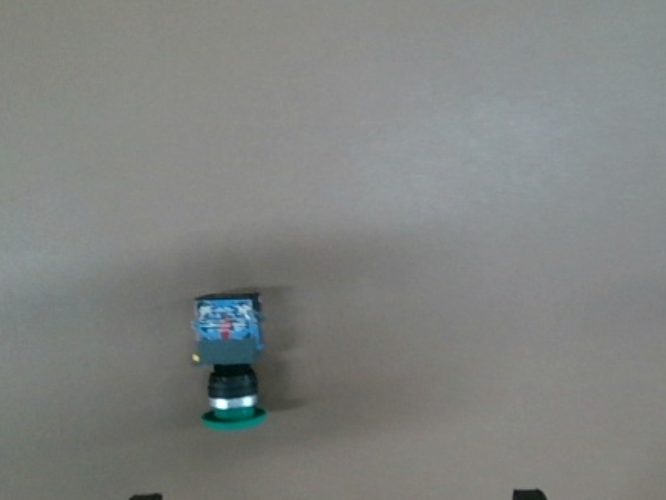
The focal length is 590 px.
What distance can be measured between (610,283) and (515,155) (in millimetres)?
98

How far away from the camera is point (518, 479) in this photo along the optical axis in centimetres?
36.1

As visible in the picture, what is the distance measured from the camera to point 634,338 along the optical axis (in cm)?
35.0

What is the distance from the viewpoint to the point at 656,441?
35.3 cm

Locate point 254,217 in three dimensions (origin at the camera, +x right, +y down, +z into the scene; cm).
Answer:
(-4.7, -1.9, 36.4)

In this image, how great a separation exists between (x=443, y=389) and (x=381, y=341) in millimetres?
50

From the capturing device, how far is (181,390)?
0.38m

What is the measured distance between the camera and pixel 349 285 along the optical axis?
36.3 cm

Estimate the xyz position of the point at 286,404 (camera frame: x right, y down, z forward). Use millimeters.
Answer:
(-29, 98, 371)

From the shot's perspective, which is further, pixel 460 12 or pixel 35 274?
pixel 35 274

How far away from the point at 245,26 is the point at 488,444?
293mm

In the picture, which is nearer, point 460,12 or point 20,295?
point 460,12

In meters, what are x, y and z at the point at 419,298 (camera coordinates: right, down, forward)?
(0.053, 0.030, 0.359)

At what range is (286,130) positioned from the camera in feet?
1.18

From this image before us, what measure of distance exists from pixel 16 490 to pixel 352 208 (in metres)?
0.28

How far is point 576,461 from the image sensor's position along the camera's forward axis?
35.7 centimetres

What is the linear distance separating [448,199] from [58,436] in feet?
0.94

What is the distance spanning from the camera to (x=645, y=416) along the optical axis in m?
0.35

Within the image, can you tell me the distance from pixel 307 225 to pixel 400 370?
10.6 cm

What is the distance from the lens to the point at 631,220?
346 millimetres
